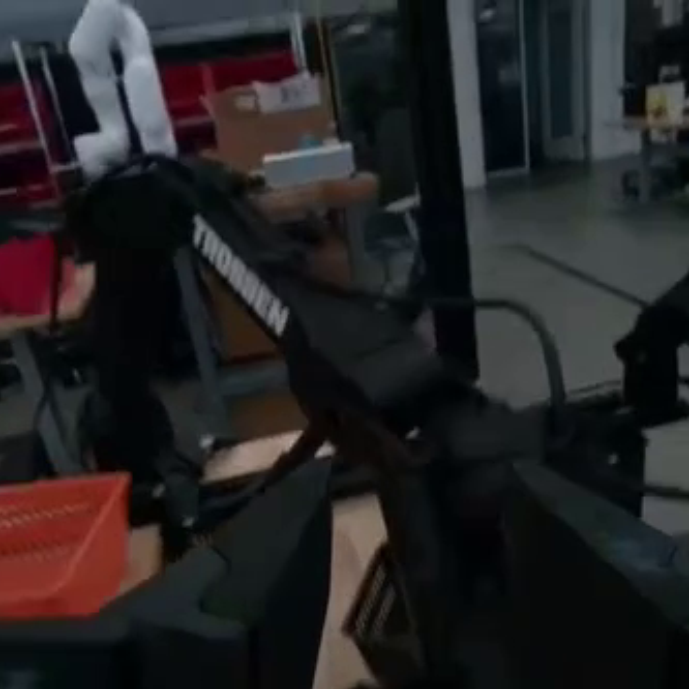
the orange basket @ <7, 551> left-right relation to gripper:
left
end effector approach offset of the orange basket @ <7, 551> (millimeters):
267
